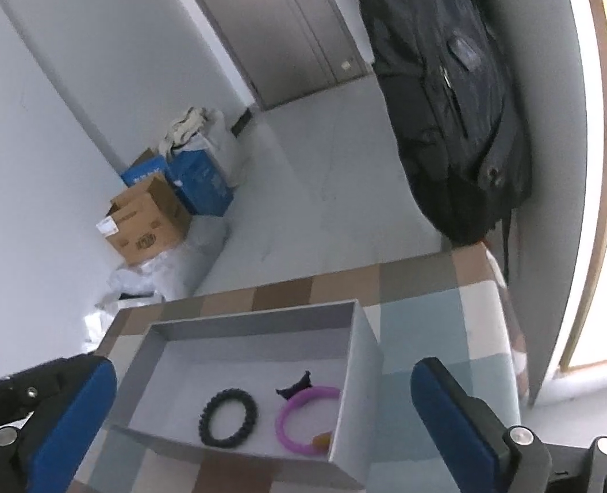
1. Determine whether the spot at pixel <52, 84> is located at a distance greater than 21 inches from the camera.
yes
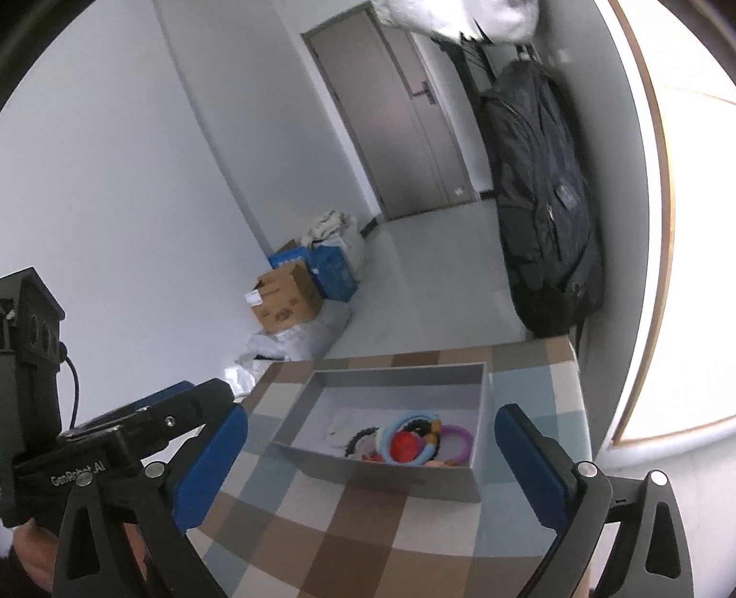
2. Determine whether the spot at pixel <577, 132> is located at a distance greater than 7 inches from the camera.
yes
